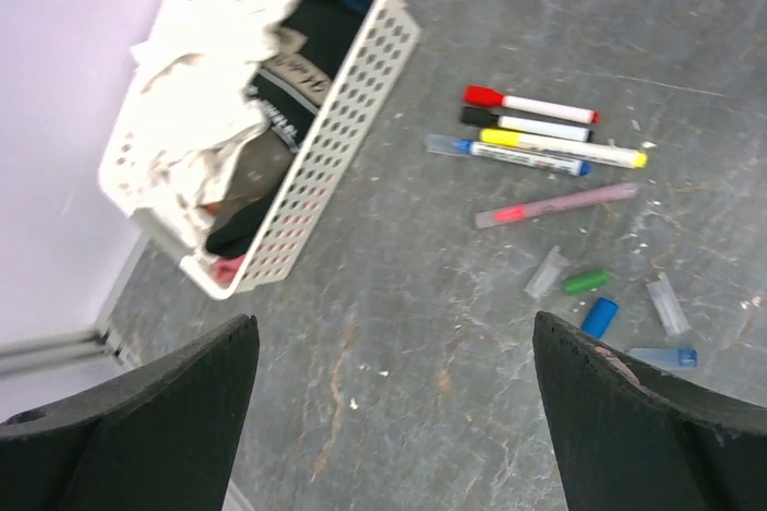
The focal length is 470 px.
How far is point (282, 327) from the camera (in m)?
0.481
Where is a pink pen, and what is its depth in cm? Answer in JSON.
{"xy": [619, 191], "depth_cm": 34.0}
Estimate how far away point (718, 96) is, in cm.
31.9
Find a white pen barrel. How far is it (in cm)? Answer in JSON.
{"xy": [541, 108], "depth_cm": 36.2}
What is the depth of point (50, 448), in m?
0.061
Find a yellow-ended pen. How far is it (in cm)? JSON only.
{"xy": [599, 153], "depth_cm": 34.5}
